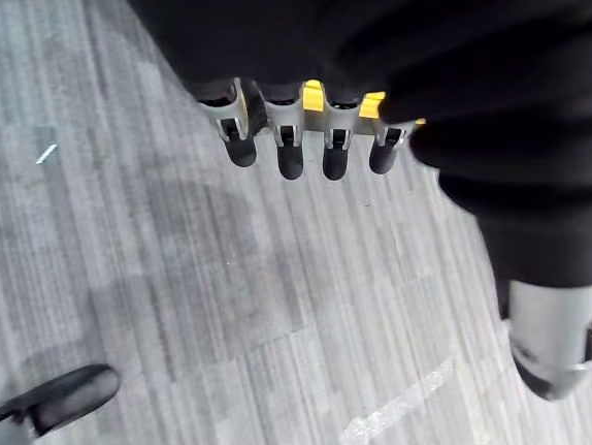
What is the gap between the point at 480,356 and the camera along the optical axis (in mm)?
1064

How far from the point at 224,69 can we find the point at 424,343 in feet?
3.249

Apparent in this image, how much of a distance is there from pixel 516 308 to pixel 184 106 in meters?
0.667

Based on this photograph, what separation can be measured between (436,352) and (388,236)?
38.2 cm

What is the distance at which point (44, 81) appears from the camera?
1.720 ft

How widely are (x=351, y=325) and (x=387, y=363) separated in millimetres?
160

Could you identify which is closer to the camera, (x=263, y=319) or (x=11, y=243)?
(x=11, y=243)

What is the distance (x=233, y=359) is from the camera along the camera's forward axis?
58.0 cm

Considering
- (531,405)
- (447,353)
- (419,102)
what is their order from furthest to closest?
(531,405) > (447,353) > (419,102)

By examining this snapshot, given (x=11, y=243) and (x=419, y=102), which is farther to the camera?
(x=11, y=243)

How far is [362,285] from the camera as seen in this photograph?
0.801 m

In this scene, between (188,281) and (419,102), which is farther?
(188,281)

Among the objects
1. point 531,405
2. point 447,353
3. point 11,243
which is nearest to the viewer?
point 11,243

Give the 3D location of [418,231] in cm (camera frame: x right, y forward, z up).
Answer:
(38.6, 99.6, -3.0)

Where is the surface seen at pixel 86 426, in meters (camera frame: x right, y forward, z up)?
(-0.295, 0.457, -0.289)

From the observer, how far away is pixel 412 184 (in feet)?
3.383

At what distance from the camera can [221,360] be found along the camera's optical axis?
0.567 m

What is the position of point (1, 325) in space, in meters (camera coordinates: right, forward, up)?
(-0.378, 0.430, -0.134)

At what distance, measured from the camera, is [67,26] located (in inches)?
22.17

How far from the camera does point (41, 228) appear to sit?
1.554 ft

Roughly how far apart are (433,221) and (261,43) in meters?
1.108

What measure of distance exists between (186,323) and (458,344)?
873mm

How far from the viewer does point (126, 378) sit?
1.611ft
